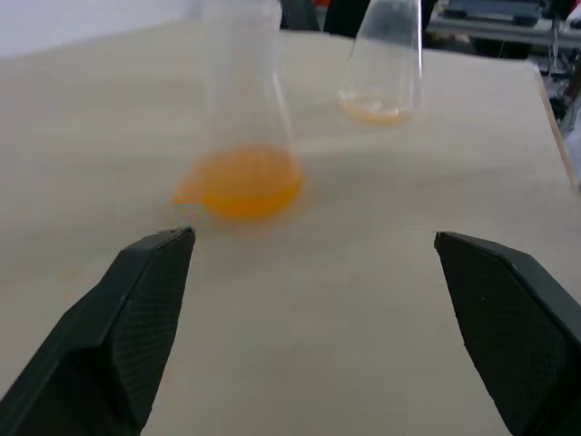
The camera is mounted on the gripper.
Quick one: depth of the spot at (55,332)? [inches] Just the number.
2.3
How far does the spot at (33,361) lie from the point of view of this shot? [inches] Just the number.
2.2
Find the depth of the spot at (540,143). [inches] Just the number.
14.3
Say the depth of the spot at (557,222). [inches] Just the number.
10.0
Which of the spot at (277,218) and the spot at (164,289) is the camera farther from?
spot at (277,218)
